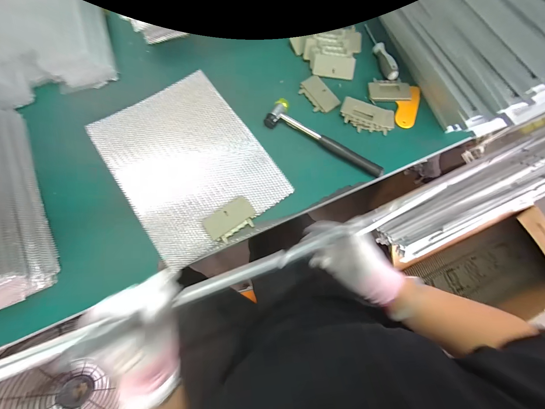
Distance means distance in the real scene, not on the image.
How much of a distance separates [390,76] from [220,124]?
0.37m

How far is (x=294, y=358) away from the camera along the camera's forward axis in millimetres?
393

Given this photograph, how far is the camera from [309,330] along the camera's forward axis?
16.08 inches

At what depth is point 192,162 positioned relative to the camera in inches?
17.51

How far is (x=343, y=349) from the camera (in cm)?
36.8

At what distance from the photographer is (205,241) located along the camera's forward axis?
41.2cm

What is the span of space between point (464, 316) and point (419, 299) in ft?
0.18

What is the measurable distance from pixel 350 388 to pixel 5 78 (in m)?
0.78

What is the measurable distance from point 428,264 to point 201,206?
820 millimetres

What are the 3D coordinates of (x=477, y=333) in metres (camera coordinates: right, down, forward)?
(0.267, 0.168, 0.310)

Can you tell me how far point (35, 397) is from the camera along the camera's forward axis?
2.191 ft

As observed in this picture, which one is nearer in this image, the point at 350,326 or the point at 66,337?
the point at 66,337

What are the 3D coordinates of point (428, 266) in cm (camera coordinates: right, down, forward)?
(55.2, 21.9, 84.0)

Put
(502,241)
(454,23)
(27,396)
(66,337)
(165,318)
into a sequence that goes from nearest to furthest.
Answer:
(66,337) → (165,318) → (454,23) → (27,396) → (502,241)

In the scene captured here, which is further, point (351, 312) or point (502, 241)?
point (502, 241)

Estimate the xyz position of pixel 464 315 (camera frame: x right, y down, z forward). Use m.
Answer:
(0.260, 0.151, 0.323)

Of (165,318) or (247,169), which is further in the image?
(247,169)

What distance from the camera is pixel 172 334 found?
301 mm

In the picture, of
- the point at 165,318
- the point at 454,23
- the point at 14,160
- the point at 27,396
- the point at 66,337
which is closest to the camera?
the point at 66,337

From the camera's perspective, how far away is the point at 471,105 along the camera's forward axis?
1.275 ft

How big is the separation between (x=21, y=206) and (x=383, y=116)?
652mm

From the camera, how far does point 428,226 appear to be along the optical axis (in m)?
0.61

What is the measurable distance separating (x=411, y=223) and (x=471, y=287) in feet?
1.48
